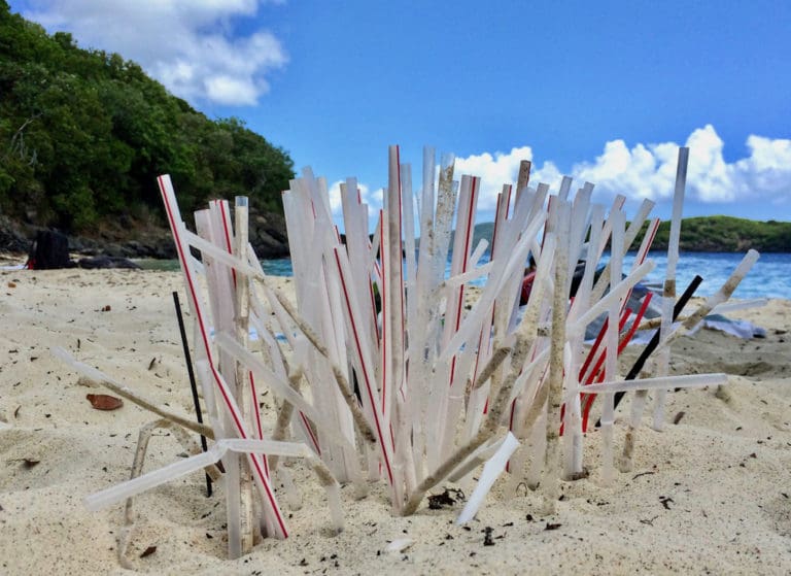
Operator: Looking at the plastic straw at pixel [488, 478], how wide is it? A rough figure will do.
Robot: 7mm
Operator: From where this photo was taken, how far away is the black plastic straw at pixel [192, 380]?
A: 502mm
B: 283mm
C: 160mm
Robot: A
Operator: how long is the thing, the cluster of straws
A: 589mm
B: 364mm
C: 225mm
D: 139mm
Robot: B
